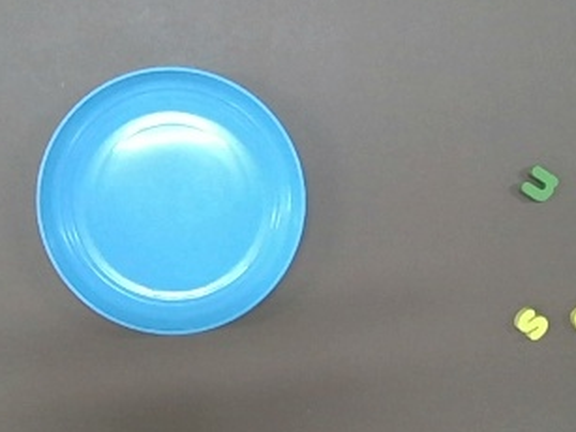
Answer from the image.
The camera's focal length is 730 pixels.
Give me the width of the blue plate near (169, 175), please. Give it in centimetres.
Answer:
Approximately 19.7 centimetres
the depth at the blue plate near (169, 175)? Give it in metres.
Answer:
Approximately 0.551 metres
